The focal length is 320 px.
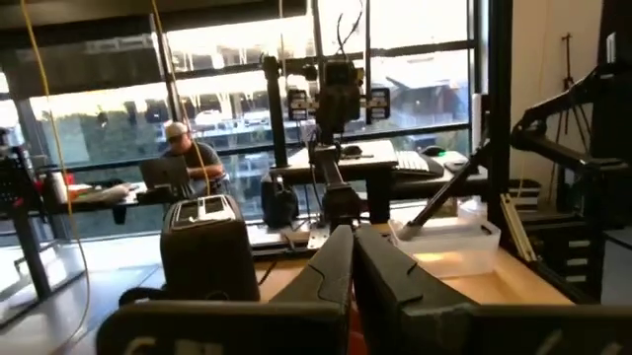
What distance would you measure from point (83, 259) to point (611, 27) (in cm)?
535.4

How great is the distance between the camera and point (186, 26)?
335.3cm

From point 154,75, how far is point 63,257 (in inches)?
81.26

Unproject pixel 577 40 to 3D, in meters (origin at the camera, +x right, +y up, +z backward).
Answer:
(2.490, 1.351, -3.047)

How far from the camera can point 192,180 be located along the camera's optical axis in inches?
92.88

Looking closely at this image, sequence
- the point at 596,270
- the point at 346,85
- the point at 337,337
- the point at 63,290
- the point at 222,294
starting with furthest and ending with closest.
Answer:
the point at 63,290, the point at 596,270, the point at 346,85, the point at 222,294, the point at 337,337

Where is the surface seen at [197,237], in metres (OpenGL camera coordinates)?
(-0.189, -0.087, -0.494)

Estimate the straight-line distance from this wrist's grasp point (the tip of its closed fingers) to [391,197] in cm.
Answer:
100.7

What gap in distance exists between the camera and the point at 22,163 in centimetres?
188.0

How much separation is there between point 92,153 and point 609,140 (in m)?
5.172

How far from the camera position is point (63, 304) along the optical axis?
2367 mm

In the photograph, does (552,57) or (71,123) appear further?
(71,123)

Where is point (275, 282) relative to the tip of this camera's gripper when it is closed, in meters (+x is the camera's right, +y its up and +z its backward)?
(-0.101, -0.191, -0.550)

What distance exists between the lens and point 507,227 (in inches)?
28.14

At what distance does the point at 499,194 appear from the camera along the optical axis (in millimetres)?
710

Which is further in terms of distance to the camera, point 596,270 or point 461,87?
point 461,87

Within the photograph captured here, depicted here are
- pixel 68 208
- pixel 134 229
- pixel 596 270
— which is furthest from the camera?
pixel 134 229

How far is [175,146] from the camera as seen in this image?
2.675 meters

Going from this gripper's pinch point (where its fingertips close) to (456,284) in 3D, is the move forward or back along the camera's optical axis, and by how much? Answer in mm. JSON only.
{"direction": "forward", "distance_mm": 469}

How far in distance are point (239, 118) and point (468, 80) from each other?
8.305 feet

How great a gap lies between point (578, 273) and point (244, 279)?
0.746 meters

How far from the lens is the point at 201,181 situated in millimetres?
2427

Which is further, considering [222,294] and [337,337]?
[222,294]

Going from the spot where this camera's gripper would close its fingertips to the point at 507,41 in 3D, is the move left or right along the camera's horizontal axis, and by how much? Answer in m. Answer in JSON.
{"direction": "right", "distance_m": 0.369}

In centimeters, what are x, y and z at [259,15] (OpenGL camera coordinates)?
(-62.5, 173.7, -333.0)

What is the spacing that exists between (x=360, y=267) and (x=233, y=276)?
48.0 cm

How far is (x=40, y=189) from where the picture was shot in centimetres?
197.0
